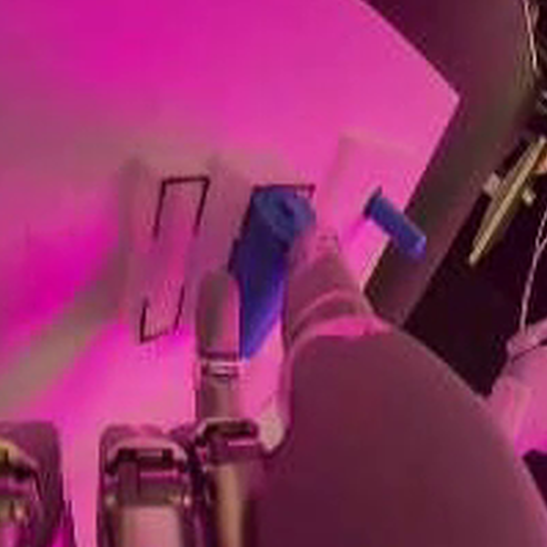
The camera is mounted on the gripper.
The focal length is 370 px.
### what is distance of the spot at pixel (53, 56) to the camera
Answer in a sentence.
The distance from the camera to the spot at pixel (53, 56) comes out to 7.9 centimeters.

### What's the z-distance of the spot at pixel (243, 103) from the camera? Answer in a sentence.
In camera coordinates, the spot at pixel (243, 103) has a depth of 13.4 centimeters.

### which of the spot at pixel (34, 119) and the spot at pixel (309, 105) does the camera see from farther away
Answer in a sentence.
As for the spot at pixel (34, 119) and the spot at pixel (309, 105), the farther away is the spot at pixel (309, 105).

